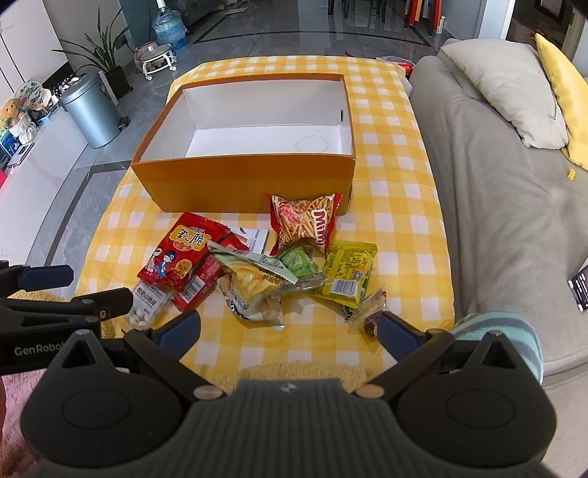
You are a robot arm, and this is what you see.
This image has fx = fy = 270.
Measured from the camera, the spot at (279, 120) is forty-eight centimetres away.
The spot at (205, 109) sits forty-six centimetres from the camera.
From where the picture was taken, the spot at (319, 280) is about thirty-one centimetres away.
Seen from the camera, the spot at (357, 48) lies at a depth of one hundred fifty-seven centimetres.
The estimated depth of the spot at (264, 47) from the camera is one hundred sixty-three centimetres.
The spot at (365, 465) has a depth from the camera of three centimetres.
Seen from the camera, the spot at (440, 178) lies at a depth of sixty-three centimetres.
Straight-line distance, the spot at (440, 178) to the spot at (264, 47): one hundred seventy-three centimetres.
